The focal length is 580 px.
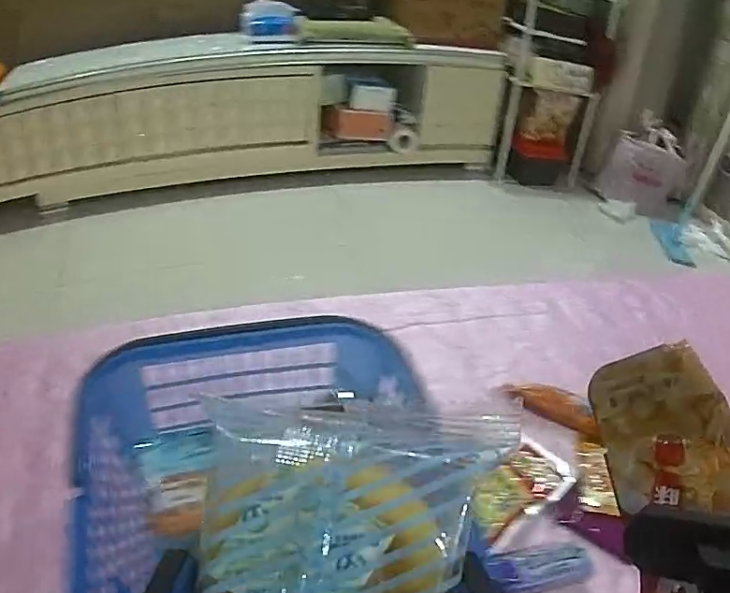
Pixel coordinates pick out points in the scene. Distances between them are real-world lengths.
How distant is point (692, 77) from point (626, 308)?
1703 millimetres

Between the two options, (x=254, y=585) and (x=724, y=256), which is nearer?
(x=254, y=585)

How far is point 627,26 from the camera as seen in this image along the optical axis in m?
1.632

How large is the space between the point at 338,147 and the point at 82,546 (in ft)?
5.178

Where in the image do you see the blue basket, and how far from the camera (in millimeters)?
(112, 477), 268 millimeters

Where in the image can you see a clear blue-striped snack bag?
(328, 542)

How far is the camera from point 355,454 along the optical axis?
101mm

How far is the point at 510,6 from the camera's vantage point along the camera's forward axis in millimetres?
1602

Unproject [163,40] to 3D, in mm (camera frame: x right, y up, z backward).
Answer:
(-573, 795, -1530)

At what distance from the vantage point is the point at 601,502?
38.3 centimetres

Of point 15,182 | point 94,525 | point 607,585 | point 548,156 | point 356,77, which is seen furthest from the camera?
point 548,156

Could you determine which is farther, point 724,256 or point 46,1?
point 724,256

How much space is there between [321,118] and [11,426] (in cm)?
143.5

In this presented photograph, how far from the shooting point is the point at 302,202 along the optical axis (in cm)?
158.5

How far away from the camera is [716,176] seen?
75.64 inches

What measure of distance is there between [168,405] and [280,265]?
1037 mm

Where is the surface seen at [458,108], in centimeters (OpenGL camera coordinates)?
(29.1, 59.0, -170.5)

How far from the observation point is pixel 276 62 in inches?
56.76

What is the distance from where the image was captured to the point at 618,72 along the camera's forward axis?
1.705 m
